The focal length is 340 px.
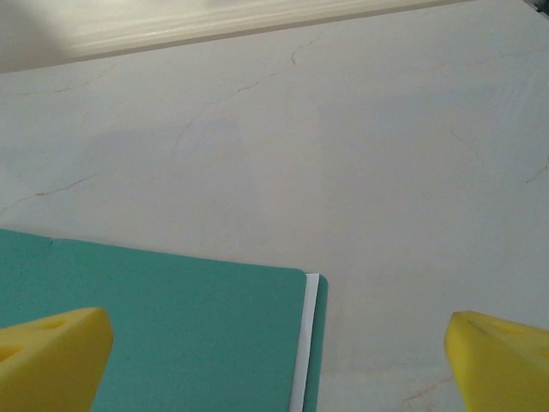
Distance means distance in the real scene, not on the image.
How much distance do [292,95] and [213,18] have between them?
0.179 m

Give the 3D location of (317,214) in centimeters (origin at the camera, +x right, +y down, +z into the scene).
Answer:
(2.8, 0.5, 20.9)

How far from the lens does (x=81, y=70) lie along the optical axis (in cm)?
39.8

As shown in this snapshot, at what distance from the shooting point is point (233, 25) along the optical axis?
40.0 cm

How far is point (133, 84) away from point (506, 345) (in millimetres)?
381

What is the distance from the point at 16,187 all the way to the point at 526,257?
35.4cm

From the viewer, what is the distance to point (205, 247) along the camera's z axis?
205 millimetres

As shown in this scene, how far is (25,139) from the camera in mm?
316

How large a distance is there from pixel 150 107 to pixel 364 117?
0.198 meters

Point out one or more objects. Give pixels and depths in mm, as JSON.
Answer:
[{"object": "thin white sheet", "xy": [304, 343], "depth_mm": 159}]

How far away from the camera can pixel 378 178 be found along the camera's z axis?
0.726 feet

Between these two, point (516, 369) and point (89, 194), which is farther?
point (89, 194)

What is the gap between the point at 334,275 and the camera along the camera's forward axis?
18.1 centimetres

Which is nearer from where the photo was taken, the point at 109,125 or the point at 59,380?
the point at 59,380

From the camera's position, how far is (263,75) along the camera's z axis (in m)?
0.328

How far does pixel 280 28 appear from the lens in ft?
1.302

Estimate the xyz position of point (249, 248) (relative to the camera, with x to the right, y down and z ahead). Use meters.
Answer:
(-0.014, 0.025, 0.200)

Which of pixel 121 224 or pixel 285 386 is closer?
pixel 285 386
